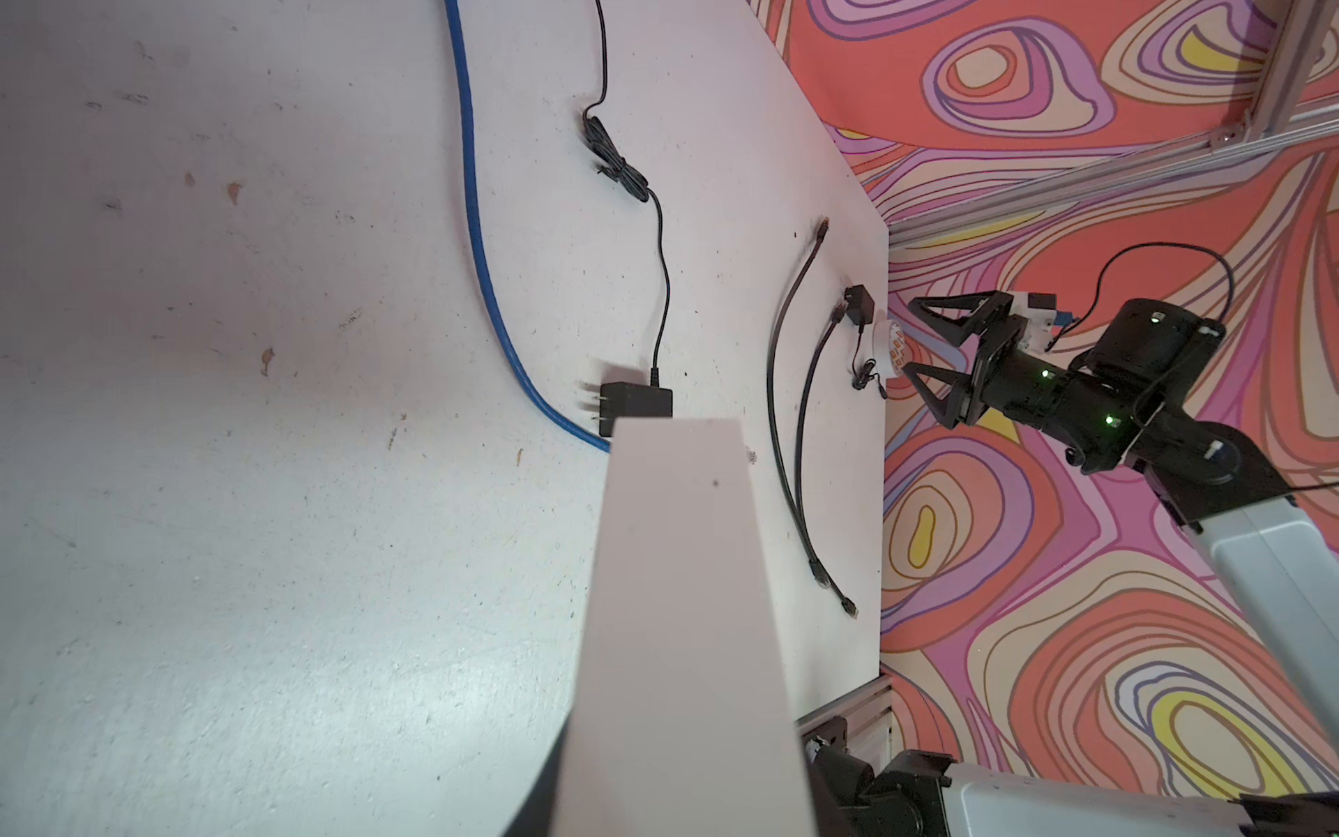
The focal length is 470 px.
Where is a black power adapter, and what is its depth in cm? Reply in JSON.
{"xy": [625, 399], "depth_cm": 30.9}
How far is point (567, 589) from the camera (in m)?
0.300
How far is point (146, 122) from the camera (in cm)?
17.1
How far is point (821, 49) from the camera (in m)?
0.583
